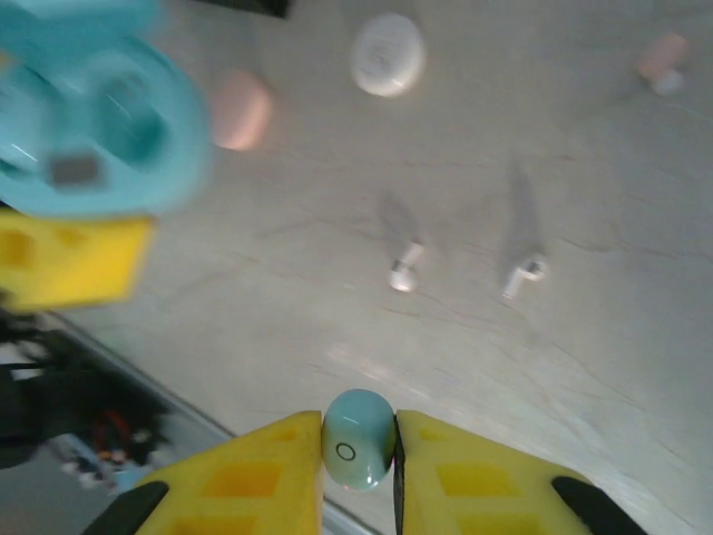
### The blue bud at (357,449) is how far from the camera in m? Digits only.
0.082

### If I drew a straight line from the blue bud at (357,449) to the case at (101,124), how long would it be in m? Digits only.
0.090

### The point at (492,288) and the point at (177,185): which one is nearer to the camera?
point at (177,185)

